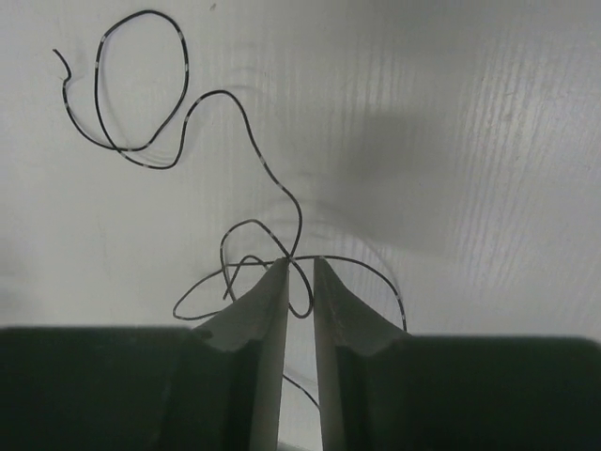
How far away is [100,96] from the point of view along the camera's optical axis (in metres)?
0.195

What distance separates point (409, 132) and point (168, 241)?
0.146 m

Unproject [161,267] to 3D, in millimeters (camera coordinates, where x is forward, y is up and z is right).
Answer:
(224, -22, -85)

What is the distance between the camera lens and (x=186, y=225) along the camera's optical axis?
0.207 metres

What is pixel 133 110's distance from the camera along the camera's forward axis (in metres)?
0.192

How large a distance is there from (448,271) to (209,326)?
126 millimetres

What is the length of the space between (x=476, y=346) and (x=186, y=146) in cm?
18.2

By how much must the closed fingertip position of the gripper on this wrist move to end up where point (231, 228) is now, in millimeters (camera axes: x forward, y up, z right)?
(50, 19, -37)

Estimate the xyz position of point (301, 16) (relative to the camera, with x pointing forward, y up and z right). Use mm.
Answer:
(153, 90, 0)

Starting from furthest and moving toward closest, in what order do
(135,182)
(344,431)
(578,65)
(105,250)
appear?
(105,250), (135,182), (578,65), (344,431)

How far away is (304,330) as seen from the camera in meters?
0.208

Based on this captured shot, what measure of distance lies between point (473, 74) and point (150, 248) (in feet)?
0.628

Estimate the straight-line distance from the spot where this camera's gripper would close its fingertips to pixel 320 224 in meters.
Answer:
0.041

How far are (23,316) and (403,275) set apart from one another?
0.958ft

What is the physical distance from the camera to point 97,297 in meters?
0.251

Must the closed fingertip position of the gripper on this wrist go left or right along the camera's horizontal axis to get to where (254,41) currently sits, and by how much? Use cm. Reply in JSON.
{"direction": "left", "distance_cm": 1.9}

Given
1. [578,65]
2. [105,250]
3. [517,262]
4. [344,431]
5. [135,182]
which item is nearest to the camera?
[344,431]

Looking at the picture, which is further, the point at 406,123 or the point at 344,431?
the point at 406,123

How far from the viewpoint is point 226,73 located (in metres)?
0.171

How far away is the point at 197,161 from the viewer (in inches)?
7.52

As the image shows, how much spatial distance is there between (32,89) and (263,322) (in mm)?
215

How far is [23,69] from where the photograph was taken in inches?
8.02

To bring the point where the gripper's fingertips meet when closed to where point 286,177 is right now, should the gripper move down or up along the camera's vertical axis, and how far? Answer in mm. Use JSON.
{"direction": "up", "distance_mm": 44}

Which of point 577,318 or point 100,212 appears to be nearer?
point 577,318

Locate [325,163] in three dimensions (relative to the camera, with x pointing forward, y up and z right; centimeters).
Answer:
(17.1, 3.1, 1.1)

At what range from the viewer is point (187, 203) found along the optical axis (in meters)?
0.202

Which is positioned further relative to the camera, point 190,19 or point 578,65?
point 190,19
